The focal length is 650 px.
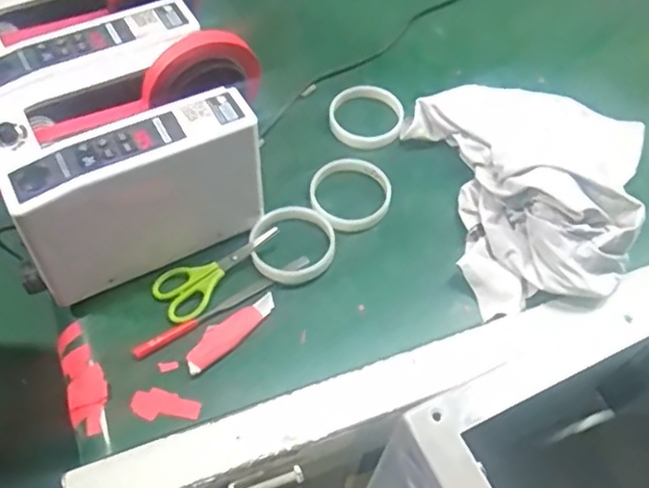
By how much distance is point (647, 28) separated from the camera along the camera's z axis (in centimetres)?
85.7

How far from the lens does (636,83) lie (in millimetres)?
809

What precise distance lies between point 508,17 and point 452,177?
0.313 metres

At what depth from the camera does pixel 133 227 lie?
0.577 metres

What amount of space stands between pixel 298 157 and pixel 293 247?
0.113 m

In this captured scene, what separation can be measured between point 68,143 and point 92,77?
7.6 cm

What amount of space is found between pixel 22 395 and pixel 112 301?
872mm

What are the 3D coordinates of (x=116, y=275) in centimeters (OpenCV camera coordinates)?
(-19.3, 2.9, 60.5)

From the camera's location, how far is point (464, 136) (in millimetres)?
697

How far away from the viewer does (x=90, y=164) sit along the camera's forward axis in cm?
51.1

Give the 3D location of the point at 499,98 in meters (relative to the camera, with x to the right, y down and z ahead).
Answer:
(0.196, -0.163, 0.731)

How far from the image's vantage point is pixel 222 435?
0.538 meters

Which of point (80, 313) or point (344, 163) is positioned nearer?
point (80, 313)

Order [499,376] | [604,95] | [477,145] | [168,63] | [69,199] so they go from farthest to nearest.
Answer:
[604,95], [477,145], [168,63], [69,199], [499,376]

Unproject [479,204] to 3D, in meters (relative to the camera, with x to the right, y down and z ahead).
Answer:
(0.155, -0.039, 0.651)

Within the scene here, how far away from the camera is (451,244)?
652 millimetres

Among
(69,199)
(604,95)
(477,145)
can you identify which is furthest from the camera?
(604,95)

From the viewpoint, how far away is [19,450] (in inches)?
49.40

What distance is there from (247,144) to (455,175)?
246mm

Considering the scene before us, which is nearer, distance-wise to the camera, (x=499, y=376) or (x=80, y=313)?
(x=499, y=376)

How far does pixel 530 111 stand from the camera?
0.722 meters

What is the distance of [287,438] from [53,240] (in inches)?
9.97

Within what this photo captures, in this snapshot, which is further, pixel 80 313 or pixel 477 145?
pixel 477 145
